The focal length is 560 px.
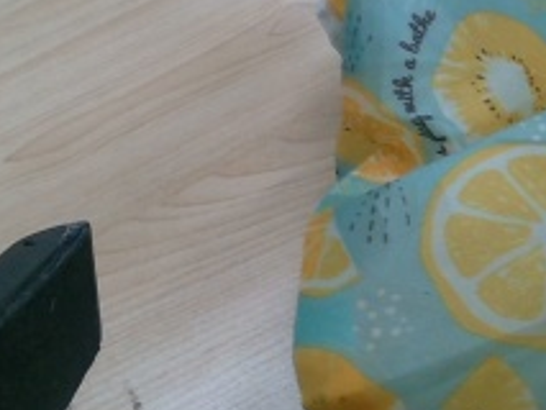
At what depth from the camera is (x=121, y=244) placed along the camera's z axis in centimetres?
20.7

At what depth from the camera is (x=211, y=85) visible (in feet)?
0.778

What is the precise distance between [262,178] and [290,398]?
8.2 centimetres

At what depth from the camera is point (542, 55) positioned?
0.568ft

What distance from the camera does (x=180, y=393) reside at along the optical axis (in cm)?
18.1

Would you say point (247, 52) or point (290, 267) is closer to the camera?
point (290, 267)

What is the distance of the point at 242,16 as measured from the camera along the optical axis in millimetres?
254

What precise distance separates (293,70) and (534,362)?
6.49 inches

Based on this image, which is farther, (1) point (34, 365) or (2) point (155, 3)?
(2) point (155, 3)

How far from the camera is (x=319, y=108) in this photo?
0.743ft

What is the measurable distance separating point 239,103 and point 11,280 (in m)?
0.166

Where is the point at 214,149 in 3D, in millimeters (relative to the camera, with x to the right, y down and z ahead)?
(-23, -22, 222)

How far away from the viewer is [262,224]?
205 millimetres

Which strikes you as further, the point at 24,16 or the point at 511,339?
the point at 24,16

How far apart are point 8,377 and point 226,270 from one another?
5.16 inches

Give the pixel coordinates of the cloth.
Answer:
(524, 165)

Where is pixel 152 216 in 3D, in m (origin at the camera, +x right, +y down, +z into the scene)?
(-0.046, 0.004, 0.211)

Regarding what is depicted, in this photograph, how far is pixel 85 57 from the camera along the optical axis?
0.251 meters
